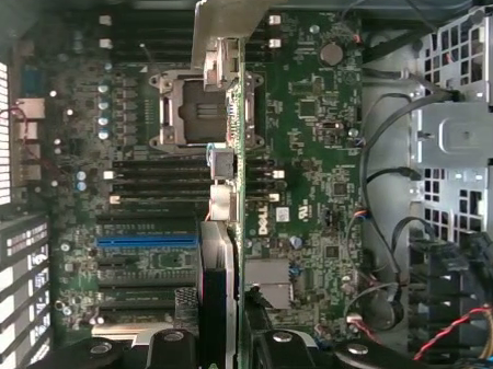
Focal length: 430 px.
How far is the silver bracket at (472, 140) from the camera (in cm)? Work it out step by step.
Actual span ≈ 4.8 cm
Opposite edges: (471, 102), (474, 167)
Span in pixels = √((474 − 471)² + (167 − 102)²) = 65 px
Depth = focal length × actual span ÷ span in pixels = 430 × 4.8 ÷ 65 = 31.8 cm
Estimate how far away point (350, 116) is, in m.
0.396
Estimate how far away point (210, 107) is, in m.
0.388
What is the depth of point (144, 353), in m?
0.103
